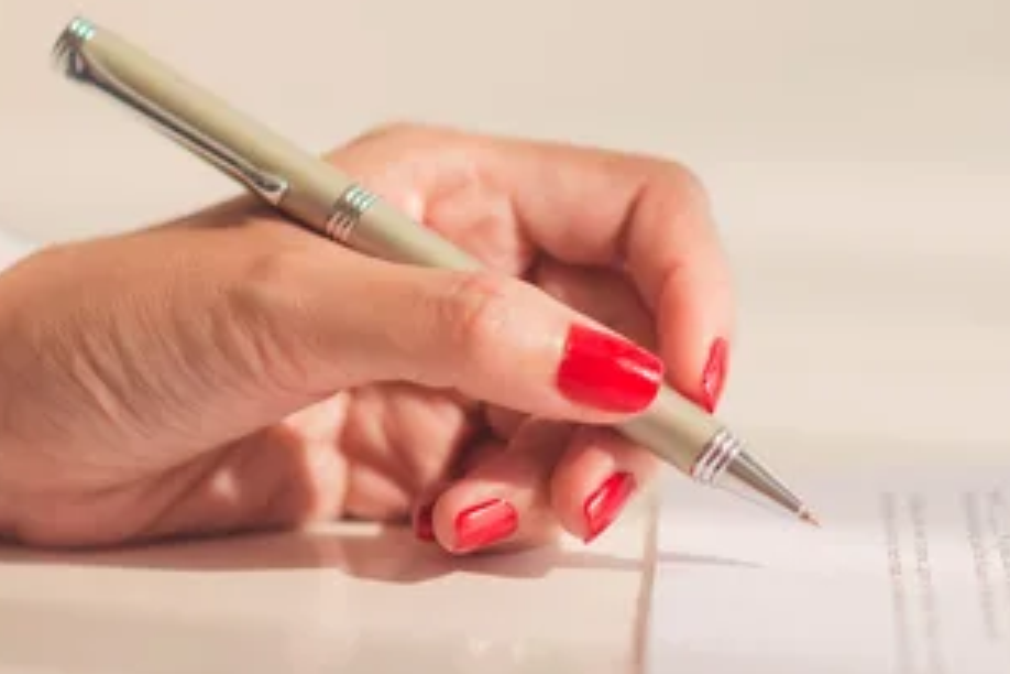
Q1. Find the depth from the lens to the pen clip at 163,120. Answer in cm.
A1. Roughly 41.5 cm.

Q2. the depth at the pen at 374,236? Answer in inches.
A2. Roughly 16.2 in.

